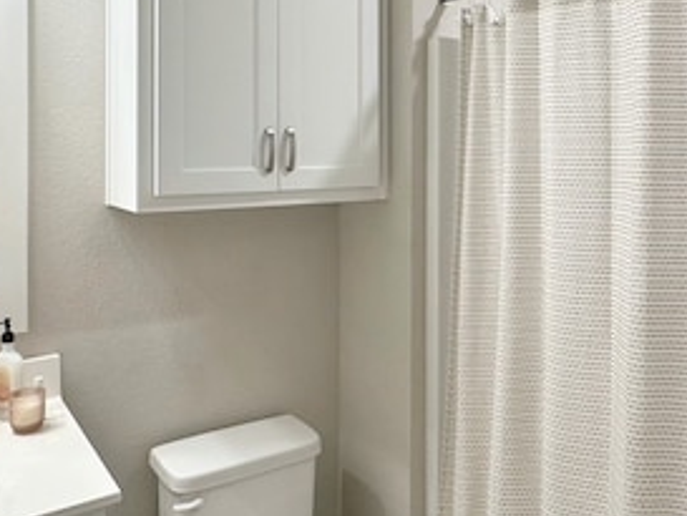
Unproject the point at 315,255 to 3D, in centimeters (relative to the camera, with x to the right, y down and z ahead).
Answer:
(-8, -1, 223)

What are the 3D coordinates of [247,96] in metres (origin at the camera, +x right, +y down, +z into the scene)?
(-0.22, -0.39, 1.76)

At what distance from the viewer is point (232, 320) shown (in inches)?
82.7

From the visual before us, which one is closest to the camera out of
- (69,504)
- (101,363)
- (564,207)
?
(69,504)

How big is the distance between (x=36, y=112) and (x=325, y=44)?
2.36 feet

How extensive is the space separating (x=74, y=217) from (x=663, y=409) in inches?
56.8

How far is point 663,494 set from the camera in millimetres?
1359

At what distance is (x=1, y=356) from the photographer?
5.57ft

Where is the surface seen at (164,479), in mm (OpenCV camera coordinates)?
(-430, 545, 1799)

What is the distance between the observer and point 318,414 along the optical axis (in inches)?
88.9

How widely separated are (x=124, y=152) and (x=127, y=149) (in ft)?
0.08

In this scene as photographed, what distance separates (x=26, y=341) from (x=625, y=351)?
1.40 meters

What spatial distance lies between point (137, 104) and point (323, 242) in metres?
0.76

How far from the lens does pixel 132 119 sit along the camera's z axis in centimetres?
169

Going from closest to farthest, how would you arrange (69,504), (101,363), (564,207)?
(69,504)
(564,207)
(101,363)

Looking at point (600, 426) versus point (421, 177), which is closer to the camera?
point (600, 426)

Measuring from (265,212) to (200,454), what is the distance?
70 centimetres

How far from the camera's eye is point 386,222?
80.7 inches

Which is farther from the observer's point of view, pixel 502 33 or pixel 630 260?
pixel 502 33

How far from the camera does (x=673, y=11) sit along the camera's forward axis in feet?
4.37

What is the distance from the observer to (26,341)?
1819mm

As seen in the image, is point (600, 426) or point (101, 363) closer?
point (600, 426)

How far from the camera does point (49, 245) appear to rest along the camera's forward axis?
72.0 inches
